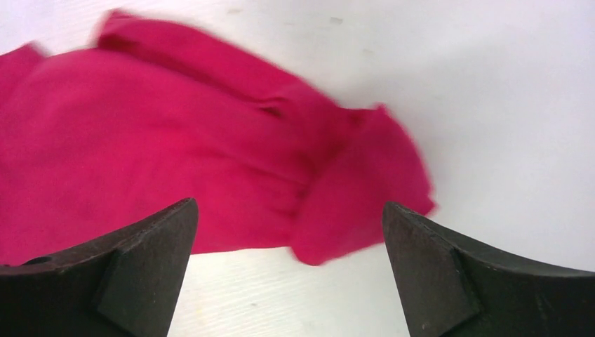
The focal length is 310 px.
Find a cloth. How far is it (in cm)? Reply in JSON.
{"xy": [151, 119], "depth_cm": 24.0}
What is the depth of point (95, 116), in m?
0.237
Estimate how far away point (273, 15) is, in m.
0.228
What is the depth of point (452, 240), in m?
0.092
